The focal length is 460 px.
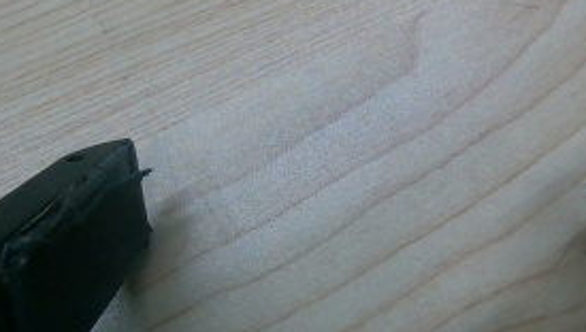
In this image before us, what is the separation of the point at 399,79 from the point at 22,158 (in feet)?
0.292

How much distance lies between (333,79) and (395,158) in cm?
2.5

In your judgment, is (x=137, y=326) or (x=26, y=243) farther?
(x=137, y=326)

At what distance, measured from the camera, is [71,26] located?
12.3 cm

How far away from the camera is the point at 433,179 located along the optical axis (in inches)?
3.93

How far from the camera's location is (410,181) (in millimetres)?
100

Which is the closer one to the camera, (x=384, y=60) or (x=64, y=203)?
(x=64, y=203)

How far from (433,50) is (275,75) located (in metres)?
0.040

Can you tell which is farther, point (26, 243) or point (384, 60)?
point (384, 60)

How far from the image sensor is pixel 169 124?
4.35 inches

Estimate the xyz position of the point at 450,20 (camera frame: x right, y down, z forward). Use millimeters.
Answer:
(41, -38, 116)

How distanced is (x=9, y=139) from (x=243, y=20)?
6.2 centimetres

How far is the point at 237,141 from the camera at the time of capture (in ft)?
0.352

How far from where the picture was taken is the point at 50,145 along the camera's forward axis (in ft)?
0.365

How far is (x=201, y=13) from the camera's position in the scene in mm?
122

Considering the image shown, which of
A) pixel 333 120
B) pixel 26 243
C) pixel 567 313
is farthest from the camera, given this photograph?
pixel 333 120

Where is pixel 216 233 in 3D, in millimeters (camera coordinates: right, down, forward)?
(-16, 14, 100)

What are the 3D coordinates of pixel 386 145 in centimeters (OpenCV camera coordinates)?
(2.2, -0.5, 10.4)

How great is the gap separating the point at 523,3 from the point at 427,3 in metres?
0.025

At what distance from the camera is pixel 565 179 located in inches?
3.82

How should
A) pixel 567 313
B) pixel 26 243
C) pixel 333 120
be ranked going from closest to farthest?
pixel 26 243, pixel 567 313, pixel 333 120

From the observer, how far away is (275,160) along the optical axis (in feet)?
0.344

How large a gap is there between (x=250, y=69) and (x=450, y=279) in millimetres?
67
